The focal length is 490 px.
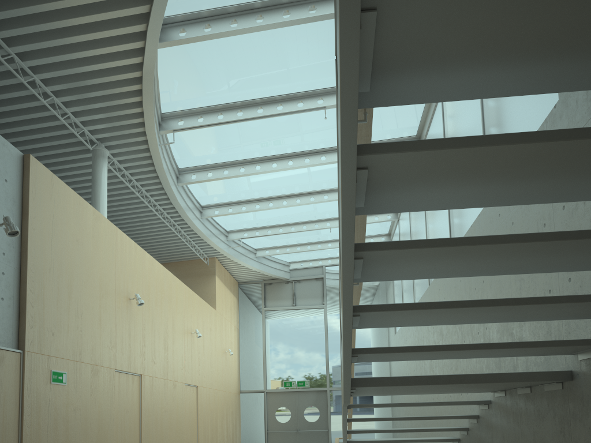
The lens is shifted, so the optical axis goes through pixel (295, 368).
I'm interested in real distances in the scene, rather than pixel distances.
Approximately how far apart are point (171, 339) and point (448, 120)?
19.2ft

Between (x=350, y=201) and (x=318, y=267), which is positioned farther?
(x=318, y=267)

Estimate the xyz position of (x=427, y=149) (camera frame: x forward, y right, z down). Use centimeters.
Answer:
(157, 42, -70)

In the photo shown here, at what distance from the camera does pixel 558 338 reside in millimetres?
3544

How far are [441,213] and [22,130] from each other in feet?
19.7

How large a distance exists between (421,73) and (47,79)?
5.95m

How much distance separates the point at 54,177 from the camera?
553 centimetres

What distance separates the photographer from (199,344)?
1110 centimetres

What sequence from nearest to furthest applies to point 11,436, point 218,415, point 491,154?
point 491,154
point 11,436
point 218,415

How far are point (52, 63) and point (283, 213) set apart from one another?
6.58m

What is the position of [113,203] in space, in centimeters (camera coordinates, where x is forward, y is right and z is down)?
(903, -335, -304)

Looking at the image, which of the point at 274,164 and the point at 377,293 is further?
the point at 377,293

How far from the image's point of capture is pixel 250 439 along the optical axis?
1536 centimetres

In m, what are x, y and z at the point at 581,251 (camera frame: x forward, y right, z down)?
(2.13, 1.24, -0.51)

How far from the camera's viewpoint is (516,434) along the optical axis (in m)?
4.46

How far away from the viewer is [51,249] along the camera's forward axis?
5409 millimetres

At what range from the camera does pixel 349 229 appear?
72.0 inches

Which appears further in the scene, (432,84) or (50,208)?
(50,208)

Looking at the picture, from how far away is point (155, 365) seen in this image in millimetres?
8384

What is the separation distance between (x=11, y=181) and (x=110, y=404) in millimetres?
2973

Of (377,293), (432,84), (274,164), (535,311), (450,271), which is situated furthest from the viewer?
(377,293)

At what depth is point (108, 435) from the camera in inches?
260

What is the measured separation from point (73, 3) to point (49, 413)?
13.2ft
